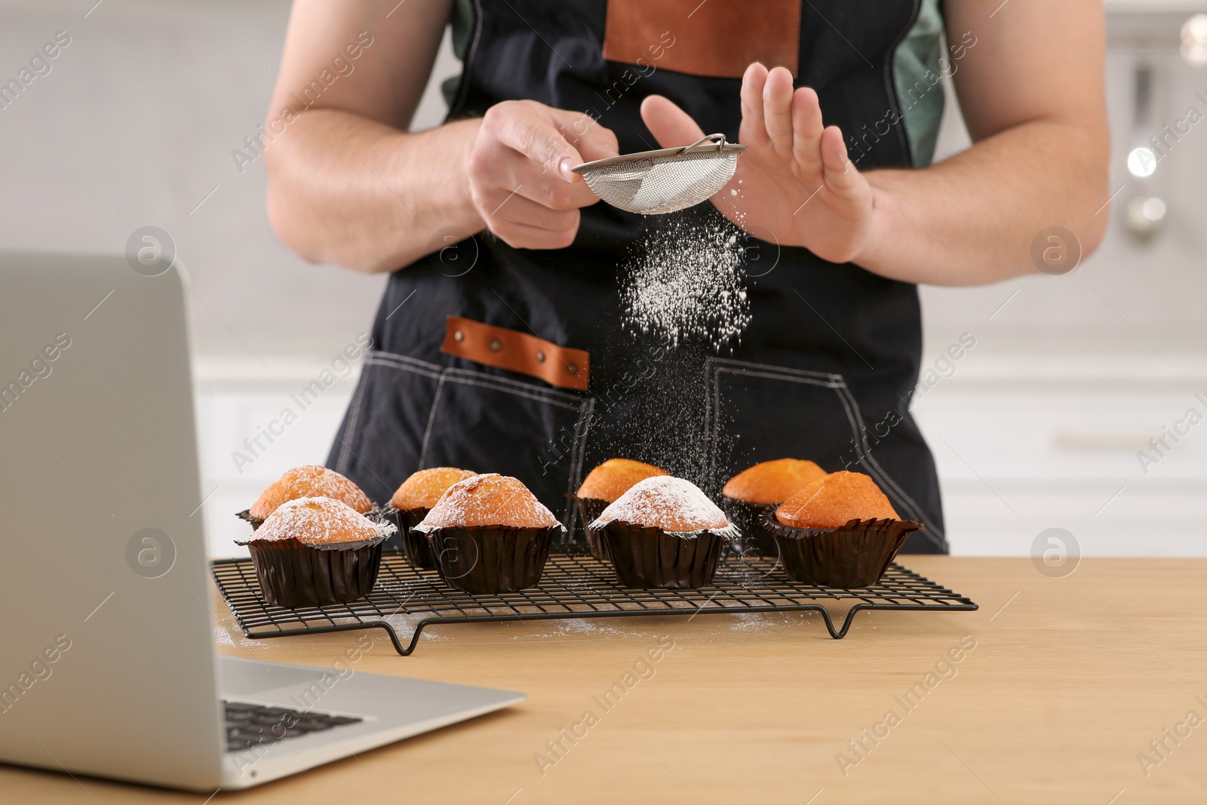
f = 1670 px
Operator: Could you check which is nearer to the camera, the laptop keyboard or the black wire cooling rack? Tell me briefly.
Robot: The laptop keyboard, it seems.
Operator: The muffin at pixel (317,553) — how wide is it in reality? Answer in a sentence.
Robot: I'd say 7.4 centimetres.
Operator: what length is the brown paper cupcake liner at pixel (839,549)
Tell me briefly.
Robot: Maybe 7.8 centimetres.
